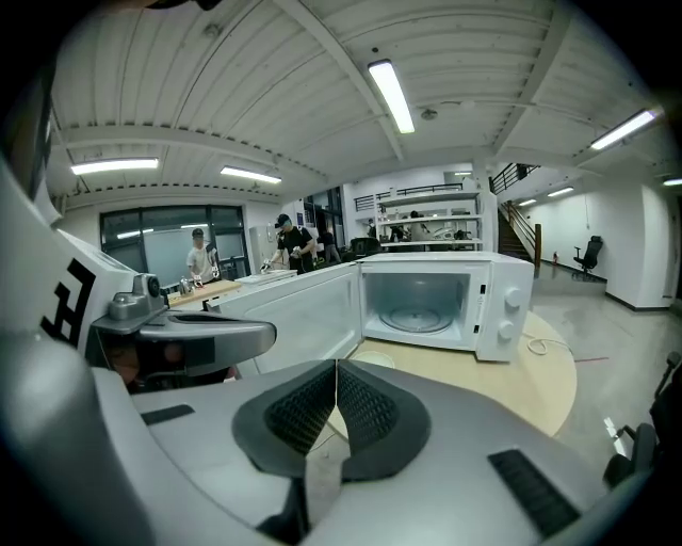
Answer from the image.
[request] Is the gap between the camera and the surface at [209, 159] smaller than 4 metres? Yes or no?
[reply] yes
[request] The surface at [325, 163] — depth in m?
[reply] 3.12
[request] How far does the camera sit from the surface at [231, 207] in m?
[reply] 3.96
